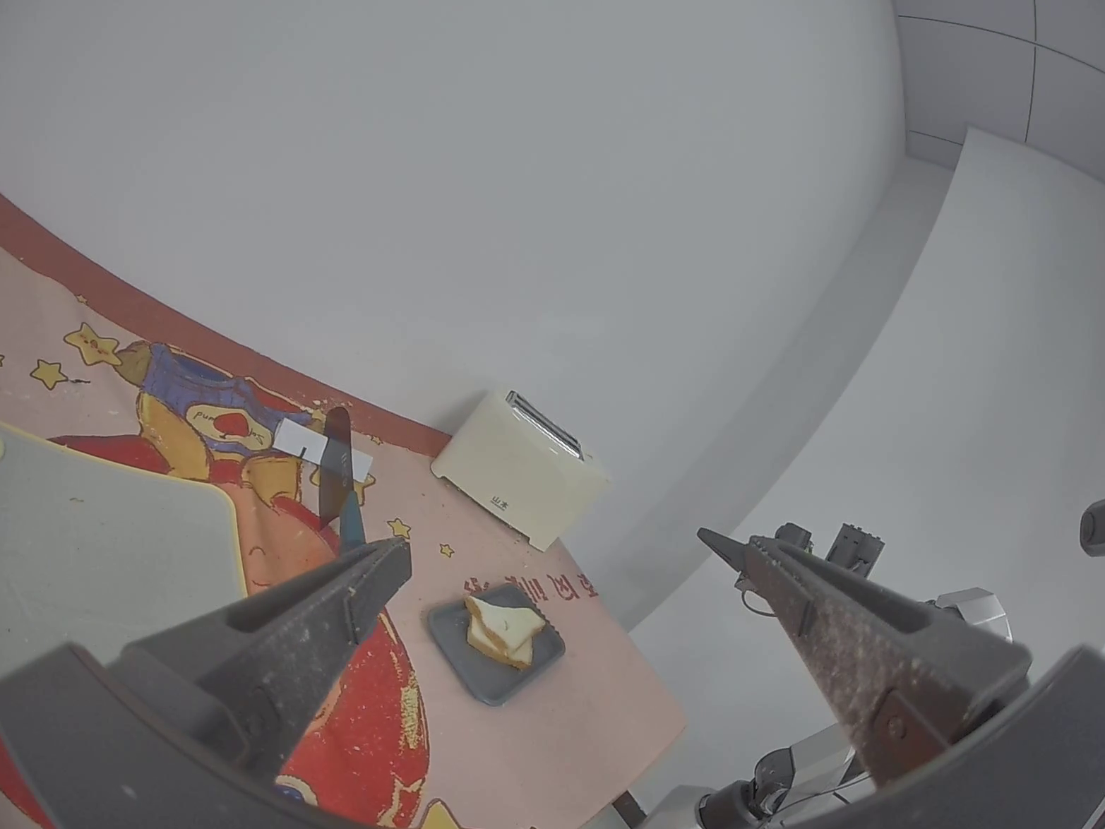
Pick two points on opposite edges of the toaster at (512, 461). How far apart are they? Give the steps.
True size ≈ 23.0 cm
Opposite edges: (463, 423), (581, 515)
Size in pixels = √((581 - 463)² + (515 - 423)²) = 150 px
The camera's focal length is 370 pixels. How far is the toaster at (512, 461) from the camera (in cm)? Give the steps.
Depth = focal length × true size / size in pixels = 370 × 23.0 / 150 = 56.7 cm
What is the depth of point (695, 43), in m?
0.508
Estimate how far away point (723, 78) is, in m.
0.572
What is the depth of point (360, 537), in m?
0.269
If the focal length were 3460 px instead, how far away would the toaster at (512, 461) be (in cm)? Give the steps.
Depth = focal length × true size / size in pixels = 3460 × 23.0 / 150 = 530.5 cm
